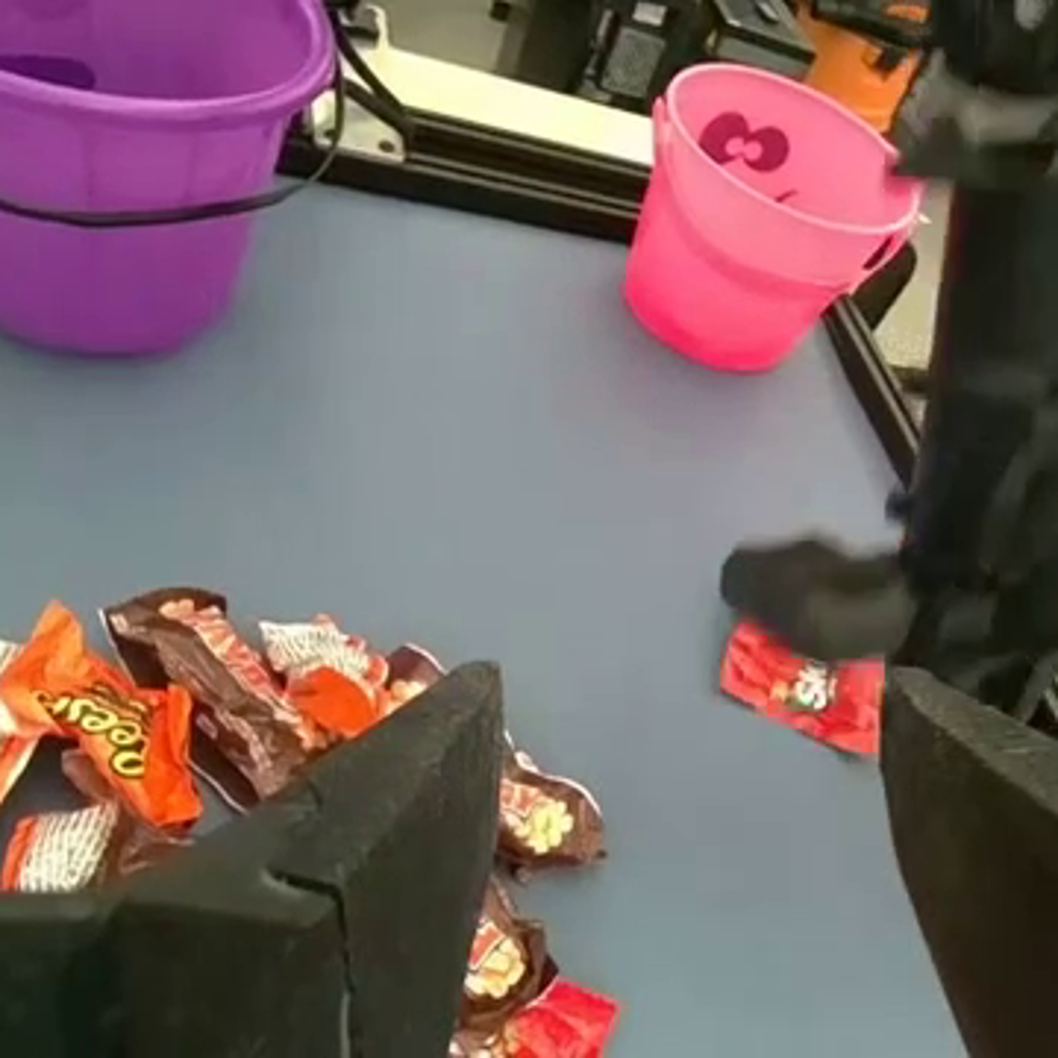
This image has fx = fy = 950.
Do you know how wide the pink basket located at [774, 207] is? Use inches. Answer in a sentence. For the pink basket located at [774, 207], the width is 6.8 inches.
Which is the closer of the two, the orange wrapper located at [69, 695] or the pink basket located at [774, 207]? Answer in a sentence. When the orange wrapper located at [69, 695] and the pink basket located at [774, 207] are compared by distance to the camera, the closer is the orange wrapper.
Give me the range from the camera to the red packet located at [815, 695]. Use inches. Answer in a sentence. From the viewpoint of this photo, the red packet located at [815, 695] is 16.2 inches away.
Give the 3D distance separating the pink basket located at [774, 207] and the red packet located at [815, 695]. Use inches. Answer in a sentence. The 3D distance between the pink basket located at [774, 207] and the red packet located at [815, 695] comes to 9.1 inches.
